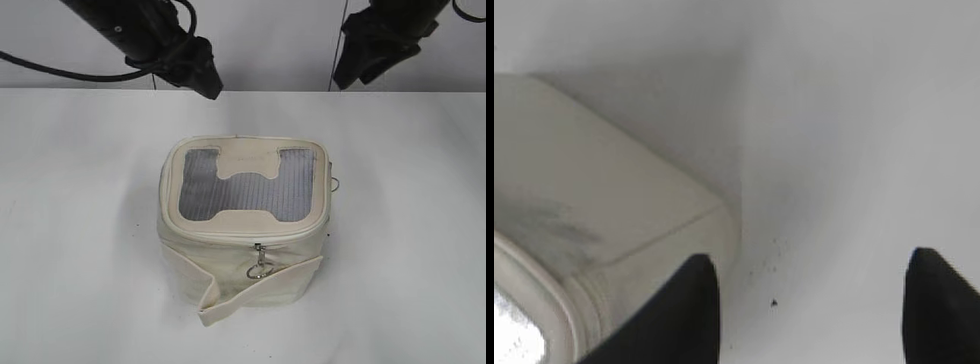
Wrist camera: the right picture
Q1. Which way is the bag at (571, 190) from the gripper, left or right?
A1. left

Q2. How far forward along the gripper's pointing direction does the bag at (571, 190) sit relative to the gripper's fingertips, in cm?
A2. 11.0 centimeters

